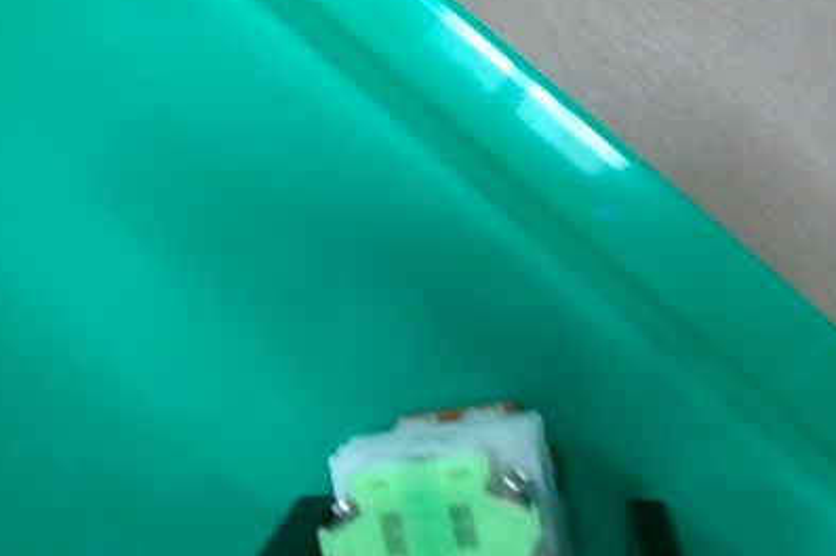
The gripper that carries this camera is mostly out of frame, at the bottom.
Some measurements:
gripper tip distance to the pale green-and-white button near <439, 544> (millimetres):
39
